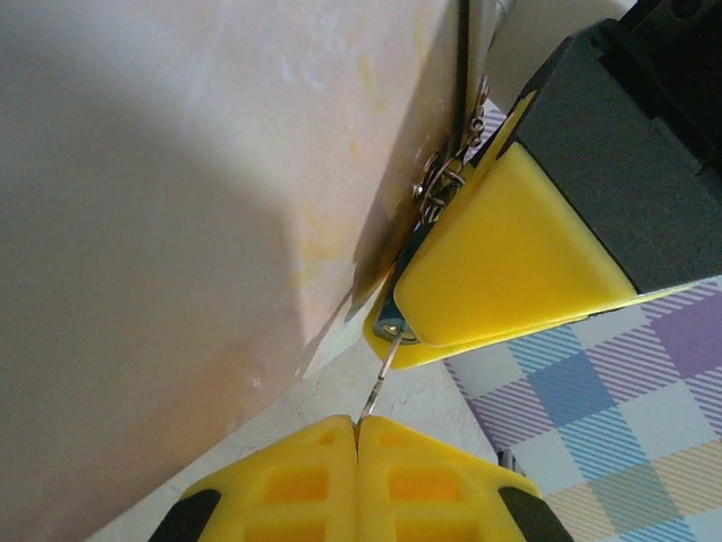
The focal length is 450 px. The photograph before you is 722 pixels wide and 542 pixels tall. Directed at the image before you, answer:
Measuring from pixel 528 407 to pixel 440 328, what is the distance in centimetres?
63.2

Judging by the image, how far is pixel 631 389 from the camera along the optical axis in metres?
0.605

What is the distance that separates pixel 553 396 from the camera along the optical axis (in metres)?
0.638

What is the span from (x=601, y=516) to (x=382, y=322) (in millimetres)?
723

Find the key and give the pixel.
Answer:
[387,366]

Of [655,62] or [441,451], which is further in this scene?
[655,62]

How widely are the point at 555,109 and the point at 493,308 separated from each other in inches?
1.72

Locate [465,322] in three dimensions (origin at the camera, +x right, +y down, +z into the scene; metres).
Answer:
(0.021, 0.010, 0.090)

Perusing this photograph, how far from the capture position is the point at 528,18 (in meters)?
0.138

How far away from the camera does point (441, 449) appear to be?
2.94 inches

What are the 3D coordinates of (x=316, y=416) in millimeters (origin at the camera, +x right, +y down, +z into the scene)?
(-30, 99, 301)

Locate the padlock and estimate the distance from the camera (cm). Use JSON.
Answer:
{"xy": [395, 322], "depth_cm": 10.2}

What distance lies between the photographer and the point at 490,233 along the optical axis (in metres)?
0.087

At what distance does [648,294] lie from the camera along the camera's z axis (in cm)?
8.5

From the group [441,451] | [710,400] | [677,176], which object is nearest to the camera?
[441,451]

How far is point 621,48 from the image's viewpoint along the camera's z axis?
0.346 feet

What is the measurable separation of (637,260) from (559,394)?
0.622 meters

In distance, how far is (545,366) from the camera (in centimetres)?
63.6

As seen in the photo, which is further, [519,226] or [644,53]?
[644,53]
